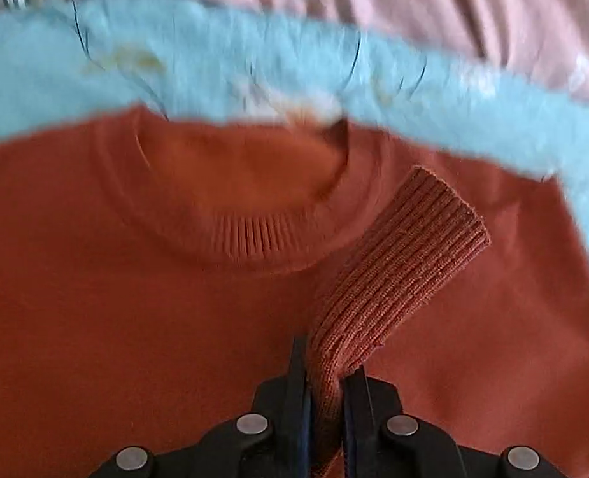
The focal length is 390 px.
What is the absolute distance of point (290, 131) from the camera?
24.2 cm

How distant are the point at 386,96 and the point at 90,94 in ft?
0.775

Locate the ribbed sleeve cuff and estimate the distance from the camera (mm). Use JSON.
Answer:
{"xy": [410, 259], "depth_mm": 85}

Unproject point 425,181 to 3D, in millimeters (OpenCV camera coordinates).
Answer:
(31, -14, 90)

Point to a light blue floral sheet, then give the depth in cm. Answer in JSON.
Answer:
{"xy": [219, 73], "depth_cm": 27.5}

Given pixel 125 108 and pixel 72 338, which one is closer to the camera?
pixel 72 338

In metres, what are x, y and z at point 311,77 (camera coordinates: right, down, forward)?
(0.012, -0.131, 0.301)

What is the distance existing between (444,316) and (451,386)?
4.0 cm

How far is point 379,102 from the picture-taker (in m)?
0.309

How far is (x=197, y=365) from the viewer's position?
0.492 feet

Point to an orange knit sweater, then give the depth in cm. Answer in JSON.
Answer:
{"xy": [46, 328], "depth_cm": 13.9}

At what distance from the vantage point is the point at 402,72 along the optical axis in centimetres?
33.6

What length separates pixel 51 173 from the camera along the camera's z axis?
18.1 cm

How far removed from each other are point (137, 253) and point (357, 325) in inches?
4.92

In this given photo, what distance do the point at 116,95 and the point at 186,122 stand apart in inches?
2.68

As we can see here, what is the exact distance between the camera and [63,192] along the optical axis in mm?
179

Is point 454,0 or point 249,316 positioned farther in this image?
point 454,0

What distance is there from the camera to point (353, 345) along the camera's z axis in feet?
0.284

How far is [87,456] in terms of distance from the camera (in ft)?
0.371

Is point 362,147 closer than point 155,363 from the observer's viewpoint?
No
